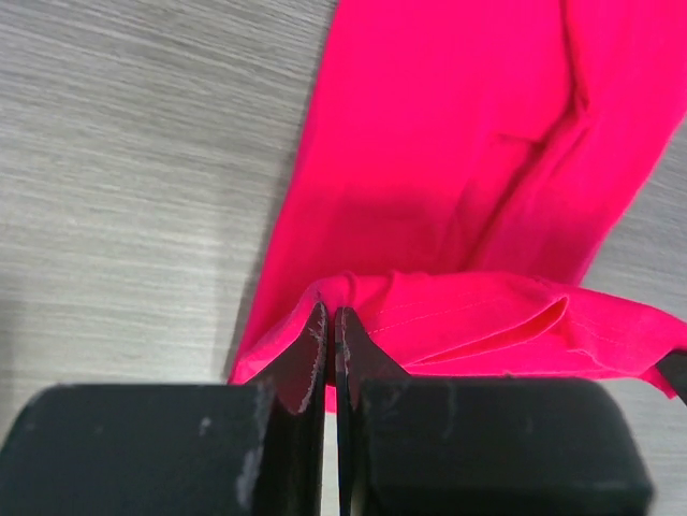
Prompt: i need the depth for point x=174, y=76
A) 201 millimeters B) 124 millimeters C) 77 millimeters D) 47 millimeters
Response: A) 201 millimeters

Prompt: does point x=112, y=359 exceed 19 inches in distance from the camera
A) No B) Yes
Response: A) No

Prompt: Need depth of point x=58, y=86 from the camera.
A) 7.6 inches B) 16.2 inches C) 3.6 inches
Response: A) 7.6 inches

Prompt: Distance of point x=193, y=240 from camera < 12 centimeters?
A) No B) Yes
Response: A) No

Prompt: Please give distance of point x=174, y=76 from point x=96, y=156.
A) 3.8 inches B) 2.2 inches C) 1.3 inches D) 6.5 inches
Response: B) 2.2 inches

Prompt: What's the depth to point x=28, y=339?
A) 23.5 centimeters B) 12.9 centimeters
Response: A) 23.5 centimeters

